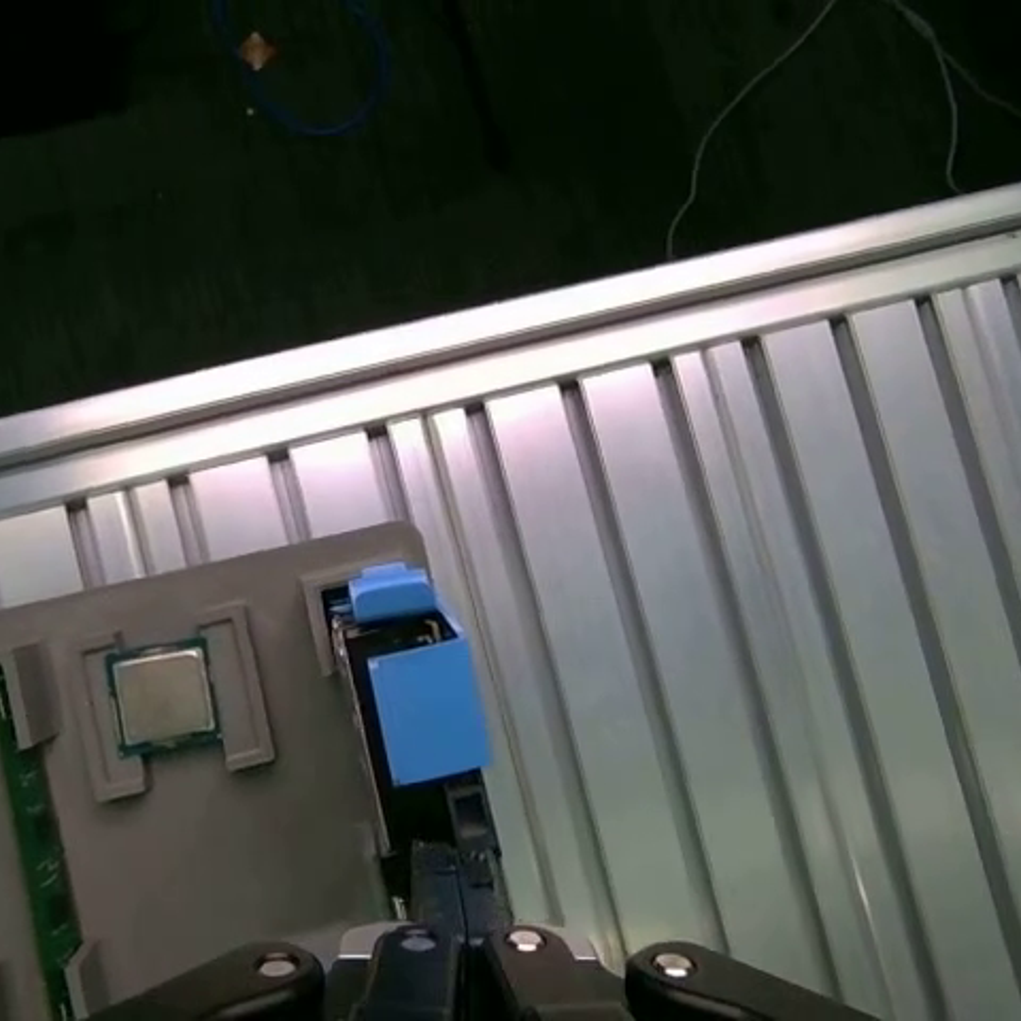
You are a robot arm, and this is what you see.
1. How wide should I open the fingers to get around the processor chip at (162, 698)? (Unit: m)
Around 0.034m across.
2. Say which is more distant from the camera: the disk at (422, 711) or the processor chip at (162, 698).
My answer is the processor chip.
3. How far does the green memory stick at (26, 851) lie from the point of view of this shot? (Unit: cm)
It's about 28.0cm away.
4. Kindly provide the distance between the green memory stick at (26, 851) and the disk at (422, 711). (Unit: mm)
Somewhere around 187mm.
